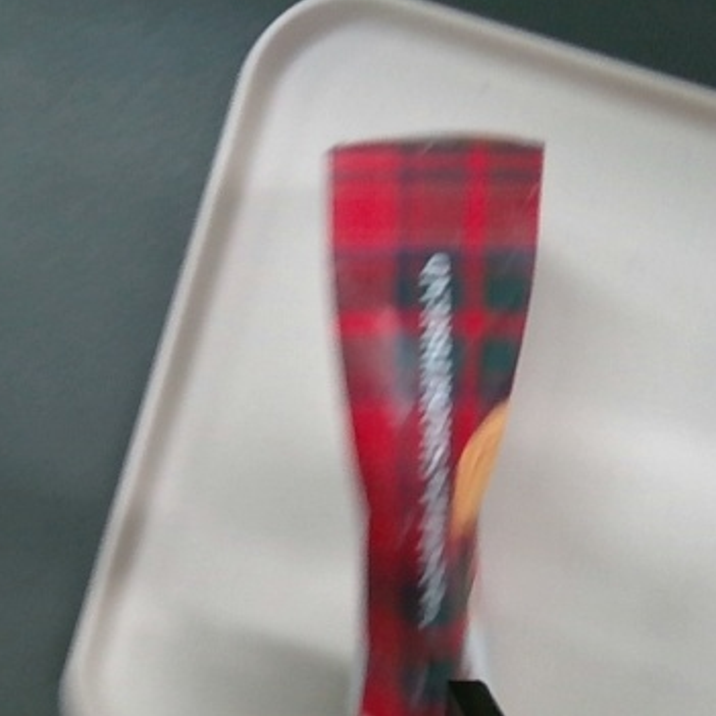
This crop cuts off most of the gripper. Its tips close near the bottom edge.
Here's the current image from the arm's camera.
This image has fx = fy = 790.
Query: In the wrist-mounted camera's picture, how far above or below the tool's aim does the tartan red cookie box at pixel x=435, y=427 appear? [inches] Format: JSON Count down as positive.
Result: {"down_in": -2.1}
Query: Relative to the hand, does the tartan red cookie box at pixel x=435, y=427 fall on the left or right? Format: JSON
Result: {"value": "right"}
